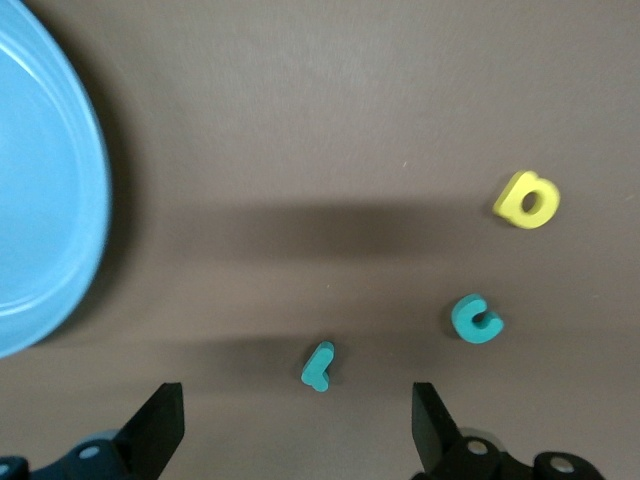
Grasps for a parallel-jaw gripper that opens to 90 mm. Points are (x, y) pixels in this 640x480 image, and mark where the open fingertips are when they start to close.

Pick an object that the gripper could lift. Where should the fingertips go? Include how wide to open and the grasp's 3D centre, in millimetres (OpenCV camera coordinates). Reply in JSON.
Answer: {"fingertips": [[446, 296], [501, 340]], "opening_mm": 40, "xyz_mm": [81, 40, 206]}

